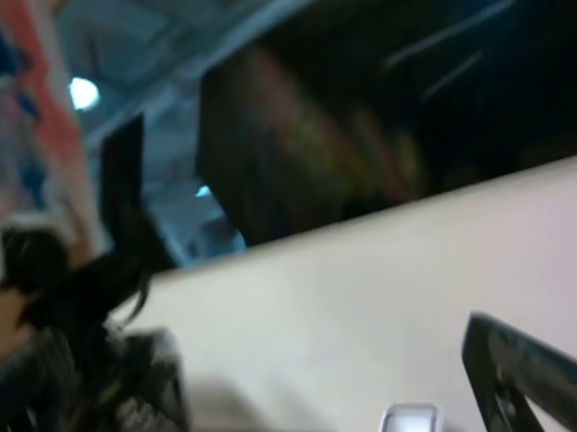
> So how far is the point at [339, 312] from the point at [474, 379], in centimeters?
62.4 cm
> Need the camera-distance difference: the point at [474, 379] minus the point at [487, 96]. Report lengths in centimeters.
-113.2 cm
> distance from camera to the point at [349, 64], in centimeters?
144.7 cm
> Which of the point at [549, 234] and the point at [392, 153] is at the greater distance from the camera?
the point at [392, 153]
